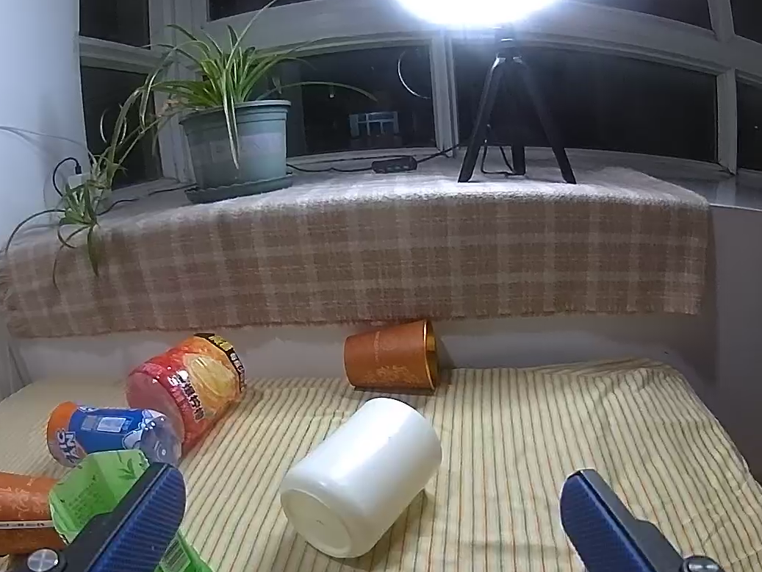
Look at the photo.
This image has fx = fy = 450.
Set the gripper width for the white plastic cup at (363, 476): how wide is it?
The white plastic cup at (363, 476): about 70 mm.

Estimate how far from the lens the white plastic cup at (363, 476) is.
Roughly 258 mm from the viewpoint.

